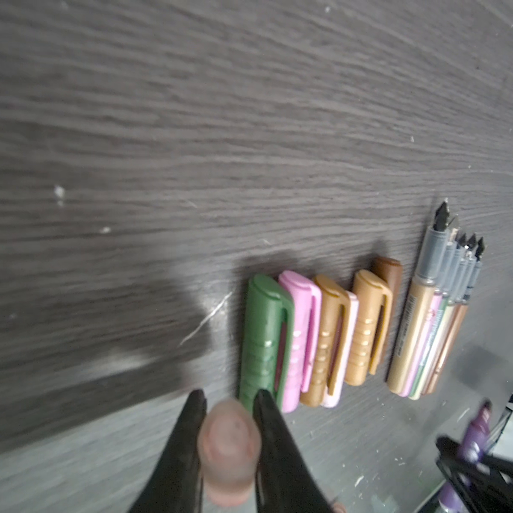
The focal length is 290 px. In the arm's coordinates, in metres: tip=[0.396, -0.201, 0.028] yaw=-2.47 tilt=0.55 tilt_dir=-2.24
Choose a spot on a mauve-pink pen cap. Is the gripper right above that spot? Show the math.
Mauve-pink pen cap: pixel (238, 435)
Where the gripper would land: (204, 378)
Offset right in the image ~ -0.005 m (as if seen from straight overhead; perspective puts the point's pixel right of the landing spot)
Offset up in the image ~ 0.009 m (as if seen from straight overhead; perspective puts the point's pixel below the landing spot)
Image right, in the arm's axes = (cos(yaw), sin(yaw)) = (cos(-2.47), sin(-2.47)) = (-0.783, -0.622)
Image up, in the arm's axes = (-sin(yaw), cos(yaw)) = (0.622, -0.783)
Move = offset right * image right + offset up * image up = -0.005 * (-0.783, -0.622) + 0.009 * (0.622, -0.783) = (0.010, -0.004) m
Goal = tip + move = (0.396, -0.201) + (0.010, -0.004) = (0.406, -0.205) m
Distance to move = sqrt(0.010**2 + (-0.004)**2) = 0.011 m
Lined up (within 0.02 m)? 0.011 < 0.02, so yes
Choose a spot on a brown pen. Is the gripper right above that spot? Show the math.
Brown pen: pixel (372, 293)
Where the gripper would land: (204, 378)
Offset right in the image ~ 0.078 m
Offset up in the image ~ 0.017 m
Image right, in the arm's axes = (cos(yaw), sin(yaw)) = (cos(-2.47), sin(-2.47)) = (-0.783, -0.622)
Image up, in the arm's axes = (-sin(yaw), cos(yaw)) = (0.622, -0.783)
Move = offset right * image right + offset up * image up = 0.078 * (-0.783, -0.622) + 0.017 * (0.622, -0.783) = (-0.051, -0.062) m
Goal = tip + move = (0.396, -0.201) + (-0.051, -0.062) = (0.345, -0.263) m
Distance to move = sqrt((-0.051)**2 + (-0.062)**2) = 0.080 m
Lined up (within 0.02 m)? 0.080 >= 0.02, so no
